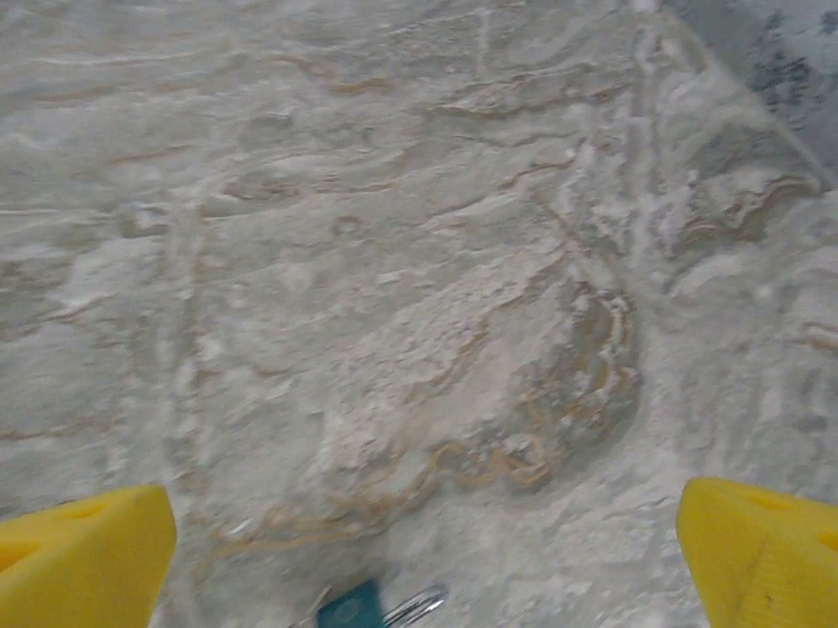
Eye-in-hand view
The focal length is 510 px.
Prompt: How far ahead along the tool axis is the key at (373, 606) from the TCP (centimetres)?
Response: approximately 5.5 centimetres

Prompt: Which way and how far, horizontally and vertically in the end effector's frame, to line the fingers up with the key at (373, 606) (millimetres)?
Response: 19 millimetres left; 111 millimetres down

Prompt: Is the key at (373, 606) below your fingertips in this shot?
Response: yes

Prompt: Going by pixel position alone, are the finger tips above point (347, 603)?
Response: yes

